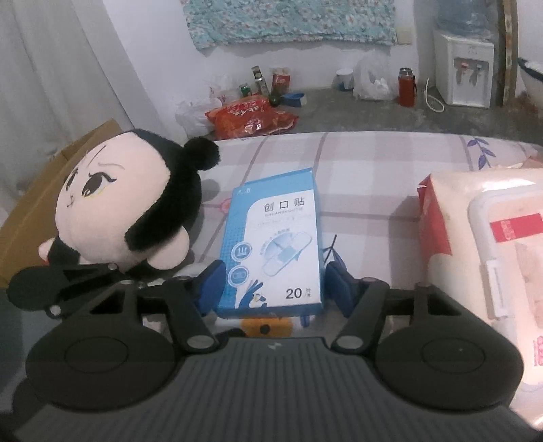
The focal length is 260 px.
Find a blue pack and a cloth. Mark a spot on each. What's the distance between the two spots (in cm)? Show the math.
Blue pack: at (270, 252), depth ≈ 17.4 cm
Cloth: at (227, 22), depth ≈ 122.4 cm
Gap across the image ≈ 118.6 cm
Depth gap = 122.4 - 17.4 = 105.0 cm
Straight-line distance = √(gap across the image² + depth gap²) = √(118.6² + 105.0²) = 158.4 cm
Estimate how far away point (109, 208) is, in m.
0.15
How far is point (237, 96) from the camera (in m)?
1.43
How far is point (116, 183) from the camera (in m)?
0.16
